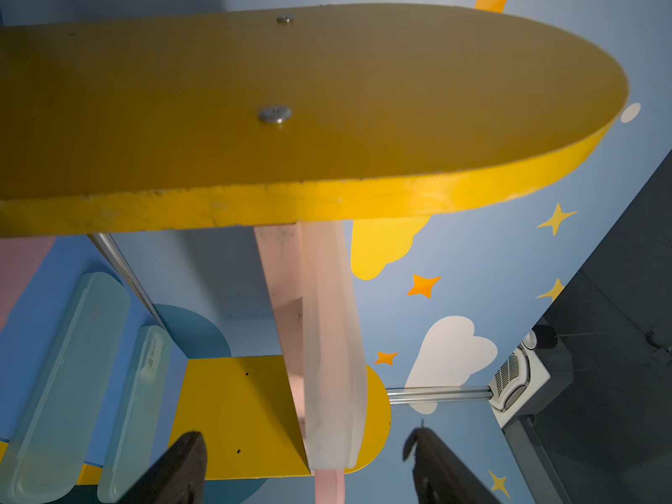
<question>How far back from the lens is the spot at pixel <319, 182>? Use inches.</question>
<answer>The spot at pixel <319, 182> appears at a camera distance of 2.8 in.</answer>
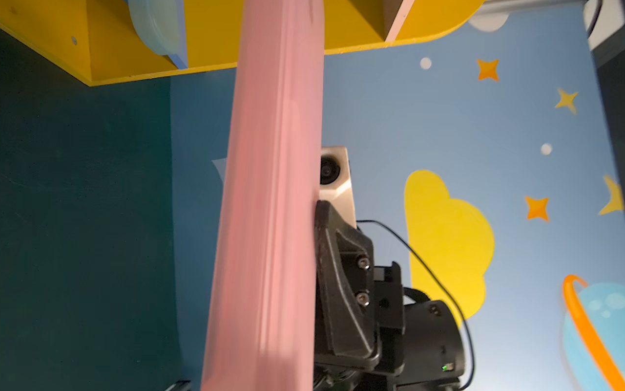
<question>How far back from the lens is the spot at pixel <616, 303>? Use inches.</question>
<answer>The spot at pixel <616, 303> appears at a camera distance of 28.7 in.</answer>
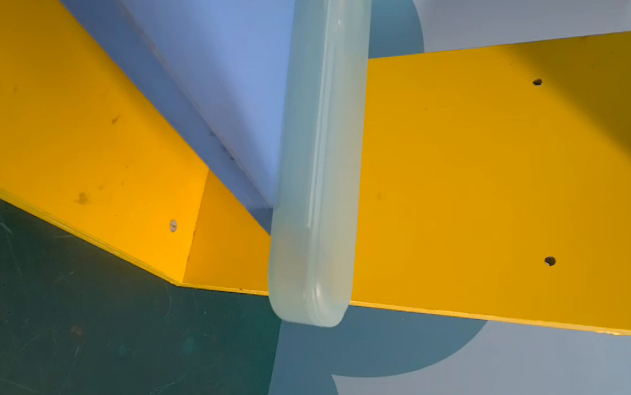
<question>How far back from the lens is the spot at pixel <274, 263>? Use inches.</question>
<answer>The spot at pixel <274, 263> appears at a camera distance of 5.6 in.</answer>
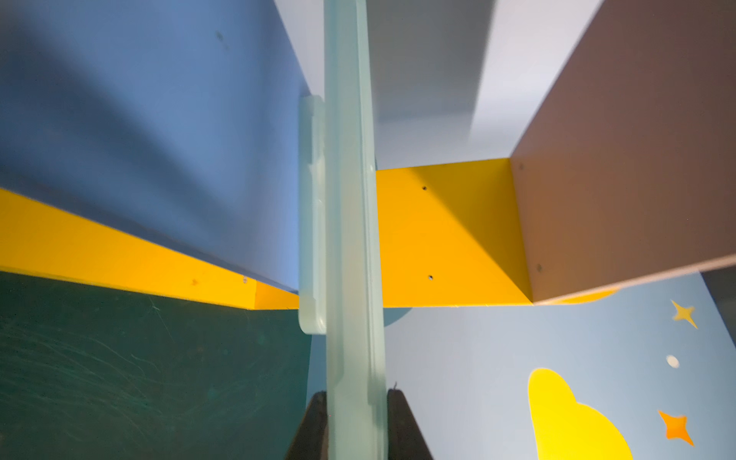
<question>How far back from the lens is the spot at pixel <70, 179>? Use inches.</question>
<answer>The spot at pixel <70, 179> appears at a camera distance of 2.9 in.</answer>
